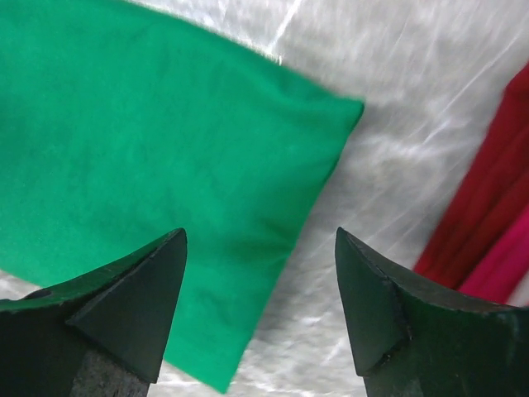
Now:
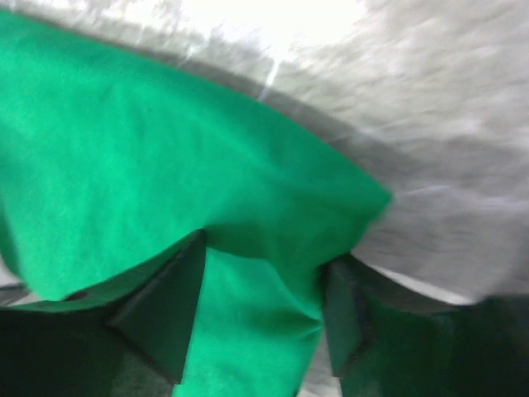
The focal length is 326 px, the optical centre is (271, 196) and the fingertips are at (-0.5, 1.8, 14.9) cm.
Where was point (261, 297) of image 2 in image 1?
[241, 227]
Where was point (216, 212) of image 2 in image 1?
[214, 145]
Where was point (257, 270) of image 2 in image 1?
[241, 205]
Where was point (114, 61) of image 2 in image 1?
[151, 12]
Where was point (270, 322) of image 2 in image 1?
[247, 249]
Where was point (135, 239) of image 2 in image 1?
[129, 173]
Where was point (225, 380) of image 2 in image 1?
[201, 303]
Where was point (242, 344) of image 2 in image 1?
[221, 269]
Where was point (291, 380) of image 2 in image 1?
[259, 301]
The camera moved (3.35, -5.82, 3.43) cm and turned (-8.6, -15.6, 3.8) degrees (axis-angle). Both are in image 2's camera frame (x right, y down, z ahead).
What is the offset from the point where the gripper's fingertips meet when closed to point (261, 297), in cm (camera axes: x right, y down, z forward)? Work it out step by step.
Match in image 1: (241, 227)
Lens distortion: small
Without the rotation = (241, 227) rotated by (8.6, 15.6, -3.8) degrees = (331, 177)
Parallax in y = 177 − 297 = -120 px
Pixels from centre = 177 − 196 = -19 px
Depth = (focal length × move down − pixels from centre × move ahead) / parallax = (326 × (-5.82) − (-19) × 3.43) / (-120) = (-1897.32 − (-65.17)) / (-120) = -1832.15 / (-120) = 15.3 cm
Right of the camera = (x − centre x) × depth / focal length = (261 − 271) × 15.3 / 326 = -0.5 cm
Down from the camera = (y − centre y) × depth / focal length = (297 − 196) × 15.3 / 326 = 4.7 cm
From the fingertips = (right, down, depth) − fingertips = (-0.5, 4.7, 15.3) − (-0.5, 1.8, 14.9) = (0.0, 2.9, 0.4) cm
Between the fingers? no
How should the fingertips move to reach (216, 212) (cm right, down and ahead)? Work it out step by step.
Match in image 1: (214, 145)
Lens distortion: small
Without the rotation = (214, 145) rotated by (8.6, 15.6, -3.8) degrees = (298, 95)
Parallax in y = 95 − 212 = -117 px
Pixels from centre = 95 − 196 = -101 px
Depth = (focal length × move down − pixels from centre × move ahead) / parallax = (326 × (-5.82) − (-101) × 3.43) / (-117) = (-1897.32 − (-346.43)) / (-117) = -1550.89 / (-117) = 13.3 cm
Right of the camera = (x − centre x) × depth / focal length = (216 − 271) × 13.3 / 326 = -2.2 cm
Down from the camera = (y − centre y) × depth / focal length = (212 − 196) × 13.3 / 326 = 0.7 cm
From the fingertips = (right, down, depth) − fingertips = (-2.2, 0.7, 13.3) − (-0.5, 1.8, 14.9) = (-1.7, -1.1, -1.6) cm
Between the fingers? no
